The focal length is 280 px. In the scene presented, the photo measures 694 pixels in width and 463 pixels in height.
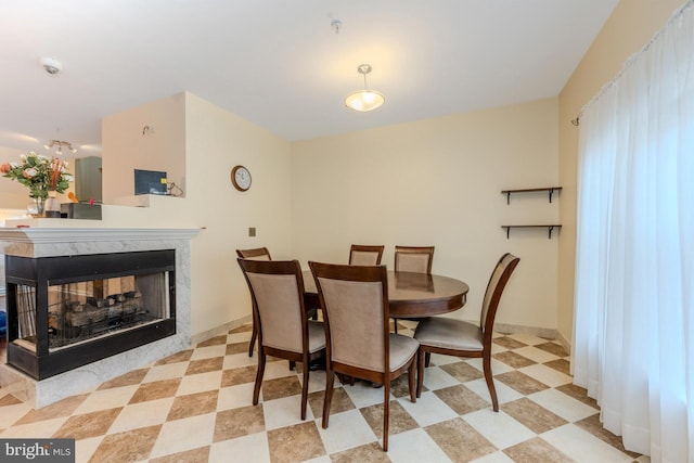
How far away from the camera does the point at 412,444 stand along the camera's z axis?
1.53 m

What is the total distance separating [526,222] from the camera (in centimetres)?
305

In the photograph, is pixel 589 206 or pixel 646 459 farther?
pixel 589 206

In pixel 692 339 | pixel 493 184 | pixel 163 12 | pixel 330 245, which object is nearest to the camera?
pixel 692 339

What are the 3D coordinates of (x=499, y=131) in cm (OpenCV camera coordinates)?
(175, -115, 317)

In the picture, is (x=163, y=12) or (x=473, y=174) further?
(x=473, y=174)

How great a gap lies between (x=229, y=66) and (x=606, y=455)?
3.62 meters

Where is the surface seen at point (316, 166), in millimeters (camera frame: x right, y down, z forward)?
(-472, -994, 4207)

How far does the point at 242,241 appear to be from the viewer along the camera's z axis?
3.49 meters

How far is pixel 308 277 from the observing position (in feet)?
8.34

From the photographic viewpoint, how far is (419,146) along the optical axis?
355 cm

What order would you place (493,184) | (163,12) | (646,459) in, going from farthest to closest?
(493,184) > (163,12) > (646,459)

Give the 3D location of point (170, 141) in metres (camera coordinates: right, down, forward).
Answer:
(-1.86, -0.95, 2.91)

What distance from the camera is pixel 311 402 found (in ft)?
6.26

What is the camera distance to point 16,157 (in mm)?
4613

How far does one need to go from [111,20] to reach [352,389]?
308 cm

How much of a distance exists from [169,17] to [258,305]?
6.53 ft

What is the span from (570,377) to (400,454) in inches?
64.9

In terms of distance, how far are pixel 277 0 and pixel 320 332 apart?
2.17m

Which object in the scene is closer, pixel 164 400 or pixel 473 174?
pixel 164 400

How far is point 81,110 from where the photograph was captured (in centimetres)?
317

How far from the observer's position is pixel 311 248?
4250 mm

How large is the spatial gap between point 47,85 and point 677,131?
4.65 meters
